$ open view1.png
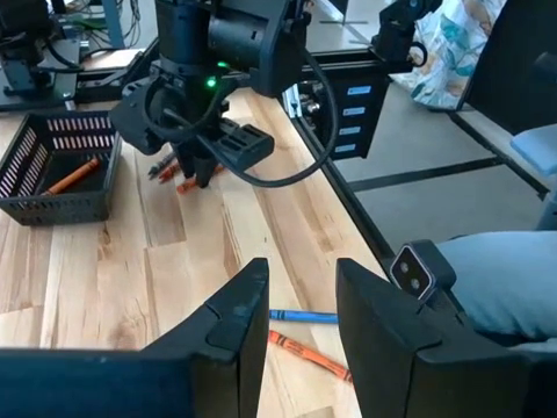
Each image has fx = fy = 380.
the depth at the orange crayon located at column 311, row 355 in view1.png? 308 mm
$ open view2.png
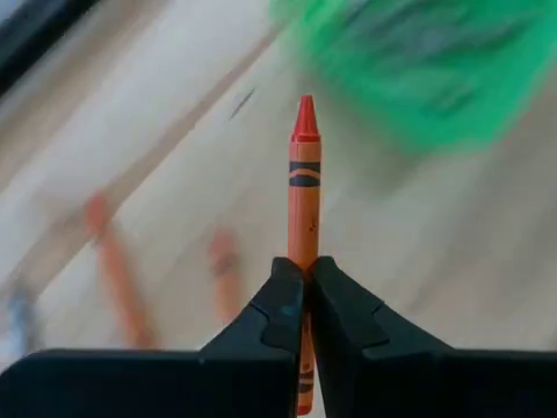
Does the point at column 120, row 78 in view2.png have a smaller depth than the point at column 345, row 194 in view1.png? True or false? True
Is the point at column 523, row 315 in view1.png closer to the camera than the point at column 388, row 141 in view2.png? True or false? False
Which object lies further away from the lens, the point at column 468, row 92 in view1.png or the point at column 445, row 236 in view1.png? The point at column 468, row 92 in view1.png
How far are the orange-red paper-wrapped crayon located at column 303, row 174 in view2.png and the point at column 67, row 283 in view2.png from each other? 162 mm
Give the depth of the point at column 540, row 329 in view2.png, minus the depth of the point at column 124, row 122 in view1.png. -157 mm
